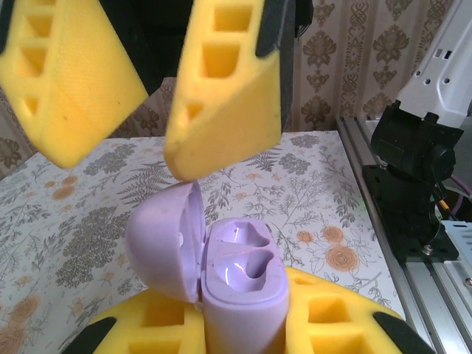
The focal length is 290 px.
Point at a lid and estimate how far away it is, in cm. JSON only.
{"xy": [164, 234], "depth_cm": 6.1}
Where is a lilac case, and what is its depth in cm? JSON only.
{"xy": [231, 263], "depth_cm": 6.8}
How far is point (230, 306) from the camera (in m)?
0.058
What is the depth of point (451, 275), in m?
0.328
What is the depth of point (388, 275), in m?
0.337
